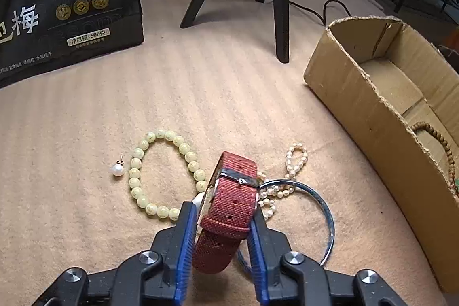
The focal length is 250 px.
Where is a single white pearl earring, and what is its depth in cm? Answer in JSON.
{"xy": [117, 170], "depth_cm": 16.1}
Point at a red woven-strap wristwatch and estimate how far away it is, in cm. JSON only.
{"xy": [228, 203], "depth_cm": 10.4}
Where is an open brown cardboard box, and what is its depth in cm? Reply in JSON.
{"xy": [371, 102], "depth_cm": 14.4}
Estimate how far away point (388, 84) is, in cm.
22.5
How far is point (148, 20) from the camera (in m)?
0.264
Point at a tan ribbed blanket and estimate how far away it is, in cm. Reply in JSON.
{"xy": [36, 199], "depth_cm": 14.6}
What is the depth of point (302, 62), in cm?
24.1
